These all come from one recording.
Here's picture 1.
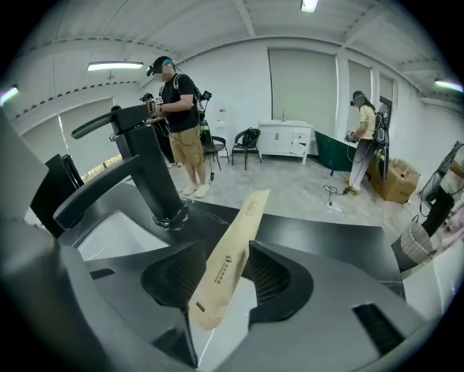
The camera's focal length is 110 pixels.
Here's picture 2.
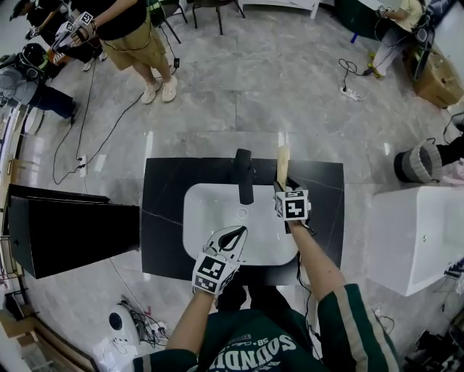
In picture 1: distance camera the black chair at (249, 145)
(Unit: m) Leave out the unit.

1.91

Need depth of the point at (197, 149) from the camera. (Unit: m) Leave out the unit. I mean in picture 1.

1.15

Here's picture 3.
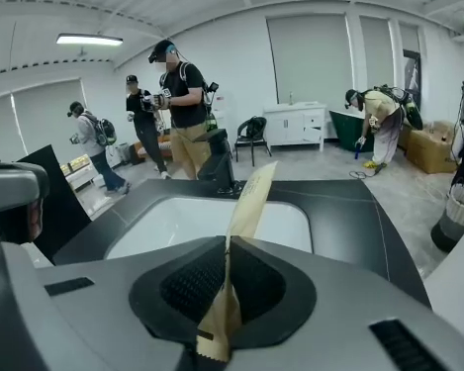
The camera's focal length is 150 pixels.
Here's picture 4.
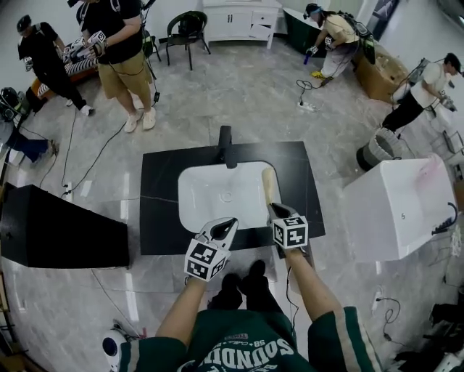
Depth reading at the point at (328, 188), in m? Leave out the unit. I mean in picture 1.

1.32

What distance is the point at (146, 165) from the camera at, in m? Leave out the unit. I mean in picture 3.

3.16

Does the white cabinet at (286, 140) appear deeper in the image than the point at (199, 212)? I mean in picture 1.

yep

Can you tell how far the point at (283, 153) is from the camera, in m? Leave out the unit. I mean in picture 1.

2.07

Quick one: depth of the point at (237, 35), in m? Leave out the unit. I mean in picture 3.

1.97

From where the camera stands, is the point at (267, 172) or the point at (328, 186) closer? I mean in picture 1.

point at (328, 186)

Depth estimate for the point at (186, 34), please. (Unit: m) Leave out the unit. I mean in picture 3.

2.10

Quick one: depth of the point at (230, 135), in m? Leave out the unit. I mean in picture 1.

2.67

